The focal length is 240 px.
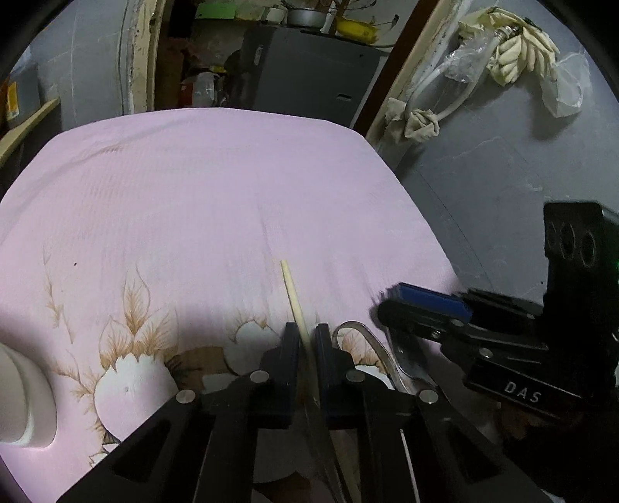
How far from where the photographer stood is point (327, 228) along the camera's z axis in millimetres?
172

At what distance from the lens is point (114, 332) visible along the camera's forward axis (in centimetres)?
8.9

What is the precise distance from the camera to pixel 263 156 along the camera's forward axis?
0.194 m

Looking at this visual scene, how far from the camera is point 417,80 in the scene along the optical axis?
1.535 feet

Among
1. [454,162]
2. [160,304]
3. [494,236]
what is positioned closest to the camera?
[160,304]

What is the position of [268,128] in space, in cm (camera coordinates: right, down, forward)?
(-4.1, -15.4, 22.6)

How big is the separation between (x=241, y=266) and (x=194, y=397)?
8.3cm

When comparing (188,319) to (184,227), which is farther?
(184,227)

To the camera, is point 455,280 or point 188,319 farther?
point 455,280

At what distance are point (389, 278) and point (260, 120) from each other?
0.221m

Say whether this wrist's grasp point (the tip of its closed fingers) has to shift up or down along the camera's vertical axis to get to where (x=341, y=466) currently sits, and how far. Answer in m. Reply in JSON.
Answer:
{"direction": "down", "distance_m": 0.065}

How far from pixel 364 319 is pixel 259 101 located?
94.3 centimetres

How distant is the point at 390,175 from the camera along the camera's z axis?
262 mm

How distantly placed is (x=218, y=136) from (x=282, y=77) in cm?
77.6

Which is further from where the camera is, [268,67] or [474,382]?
[268,67]

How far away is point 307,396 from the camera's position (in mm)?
107

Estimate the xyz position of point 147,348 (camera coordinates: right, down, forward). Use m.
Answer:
(-0.076, 0.038, 0.091)

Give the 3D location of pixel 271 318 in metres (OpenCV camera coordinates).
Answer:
(-0.018, 0.026, 0.124)

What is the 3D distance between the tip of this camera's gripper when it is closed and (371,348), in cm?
4.1

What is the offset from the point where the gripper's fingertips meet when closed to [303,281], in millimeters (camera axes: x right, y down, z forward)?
(-1, -27, 12)

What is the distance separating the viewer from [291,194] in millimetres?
179

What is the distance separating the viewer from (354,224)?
7.30 inches

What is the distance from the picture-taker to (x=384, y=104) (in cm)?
58.5

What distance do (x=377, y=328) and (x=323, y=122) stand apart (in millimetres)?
278

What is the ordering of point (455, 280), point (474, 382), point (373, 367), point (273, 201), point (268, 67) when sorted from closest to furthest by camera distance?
point (474, 382)
point (373, 367)
point (273, 201)
point (455, 280)
point (268, 67)

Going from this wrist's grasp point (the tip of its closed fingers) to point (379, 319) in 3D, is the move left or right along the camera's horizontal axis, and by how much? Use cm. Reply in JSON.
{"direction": "right", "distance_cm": 4.6}
